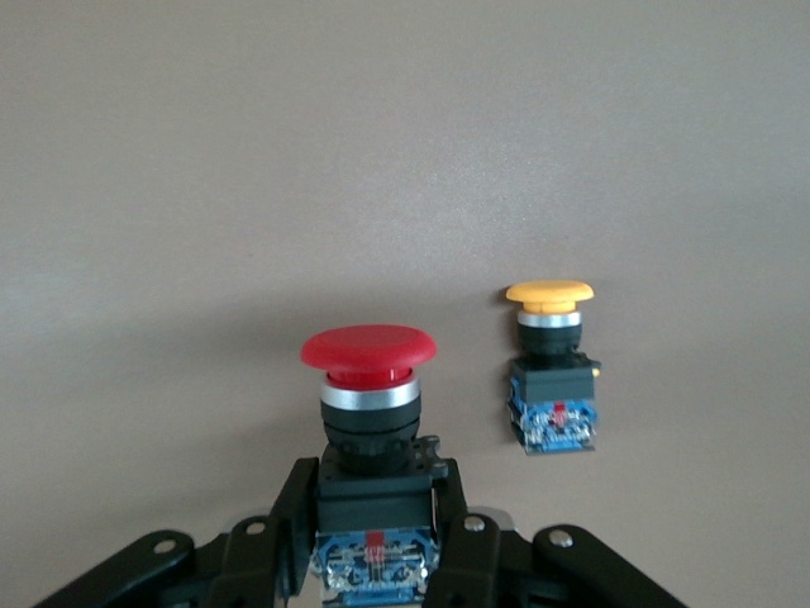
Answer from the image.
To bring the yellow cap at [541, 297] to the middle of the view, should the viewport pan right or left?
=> Right
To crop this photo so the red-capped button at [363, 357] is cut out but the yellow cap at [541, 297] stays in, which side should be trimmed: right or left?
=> Left
